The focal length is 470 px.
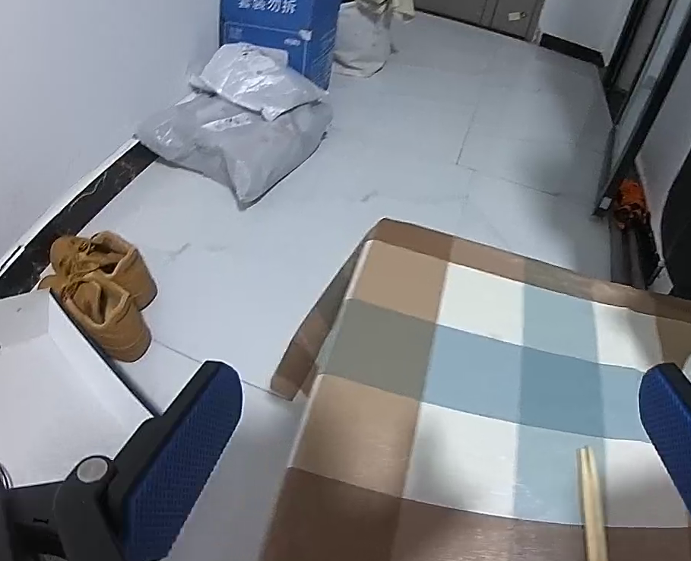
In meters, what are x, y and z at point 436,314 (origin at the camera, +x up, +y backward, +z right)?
(-0.024, -0.322, 0.063)

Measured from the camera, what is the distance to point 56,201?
834 mm

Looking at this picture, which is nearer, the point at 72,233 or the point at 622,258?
the point at 72,233

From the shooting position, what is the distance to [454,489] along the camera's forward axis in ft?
0.779

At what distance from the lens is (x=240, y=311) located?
828mm

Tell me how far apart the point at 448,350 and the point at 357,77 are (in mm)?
1410

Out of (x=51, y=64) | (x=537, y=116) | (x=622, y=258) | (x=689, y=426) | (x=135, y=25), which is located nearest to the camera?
(x=689, y=426)

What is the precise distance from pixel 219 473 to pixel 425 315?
18.52 inches

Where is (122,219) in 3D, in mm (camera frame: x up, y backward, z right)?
(121, -947, -499)

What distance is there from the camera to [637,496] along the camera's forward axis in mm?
229

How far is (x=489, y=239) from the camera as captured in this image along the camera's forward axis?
1.016 m

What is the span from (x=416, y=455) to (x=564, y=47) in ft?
8.088

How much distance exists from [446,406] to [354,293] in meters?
0.102

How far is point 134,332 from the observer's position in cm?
71.3

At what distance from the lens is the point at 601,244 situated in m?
1.031

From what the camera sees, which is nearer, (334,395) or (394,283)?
(334,395)

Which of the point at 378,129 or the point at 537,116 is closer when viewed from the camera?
the point at 378,129

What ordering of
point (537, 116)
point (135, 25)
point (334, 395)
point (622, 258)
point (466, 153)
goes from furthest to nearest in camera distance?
point (537, 116), point (466, 153), point (622, 258), point (135, 25), point (334, 395)

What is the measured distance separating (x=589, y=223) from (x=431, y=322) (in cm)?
96.9

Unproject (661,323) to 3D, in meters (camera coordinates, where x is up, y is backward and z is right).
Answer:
(-0.042, -0.328, 0.262)

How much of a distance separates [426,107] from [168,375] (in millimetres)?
1117

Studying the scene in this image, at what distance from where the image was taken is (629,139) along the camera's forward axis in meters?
0.931

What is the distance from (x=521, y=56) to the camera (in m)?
1.893
